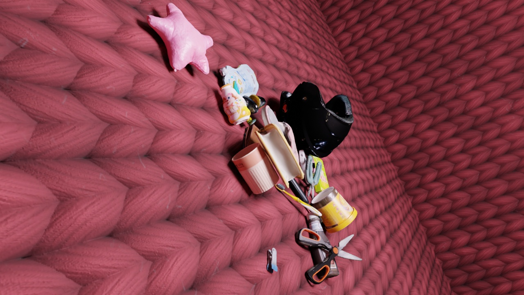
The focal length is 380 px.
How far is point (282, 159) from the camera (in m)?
0.964
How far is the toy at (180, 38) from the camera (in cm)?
91.8
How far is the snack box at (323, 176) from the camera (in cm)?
139.2
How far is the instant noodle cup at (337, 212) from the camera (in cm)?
124.5
